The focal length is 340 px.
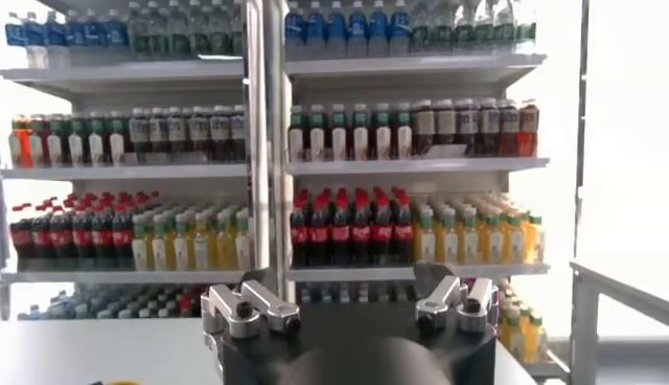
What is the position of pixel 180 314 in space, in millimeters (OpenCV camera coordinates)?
(-554, 421, 1194)

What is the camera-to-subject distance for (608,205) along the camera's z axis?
1.475 m

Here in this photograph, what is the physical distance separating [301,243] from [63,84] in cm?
104.8

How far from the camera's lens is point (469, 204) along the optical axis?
3.930 ft

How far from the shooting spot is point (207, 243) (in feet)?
3.782

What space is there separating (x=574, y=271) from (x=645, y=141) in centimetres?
93.5

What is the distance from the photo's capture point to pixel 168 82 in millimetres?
1238

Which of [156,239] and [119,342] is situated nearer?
[119,342]

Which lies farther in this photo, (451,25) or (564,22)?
(564,22)

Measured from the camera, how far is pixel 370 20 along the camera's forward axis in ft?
3.813

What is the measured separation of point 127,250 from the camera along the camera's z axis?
1168mm

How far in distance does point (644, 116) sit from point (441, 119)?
40.91 inches

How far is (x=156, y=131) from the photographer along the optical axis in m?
1.163

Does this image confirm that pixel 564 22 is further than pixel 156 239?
Yes

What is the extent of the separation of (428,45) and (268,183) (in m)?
0.718

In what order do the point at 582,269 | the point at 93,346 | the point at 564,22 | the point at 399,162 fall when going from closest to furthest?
1. the point at 93,346
2. the point at 582,269
3. the point at 399,162
4. the point at 564,22

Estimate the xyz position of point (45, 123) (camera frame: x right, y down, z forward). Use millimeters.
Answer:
(-1008, -242, 1168)

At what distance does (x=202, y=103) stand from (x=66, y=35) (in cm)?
47.3

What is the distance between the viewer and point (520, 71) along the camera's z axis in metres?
1.221

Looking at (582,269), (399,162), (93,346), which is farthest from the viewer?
(399,162)

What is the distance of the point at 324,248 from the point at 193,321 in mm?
568

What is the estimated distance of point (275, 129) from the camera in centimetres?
109.2

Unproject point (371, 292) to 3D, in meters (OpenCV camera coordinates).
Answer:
(0.125, 0.368, 1.287)
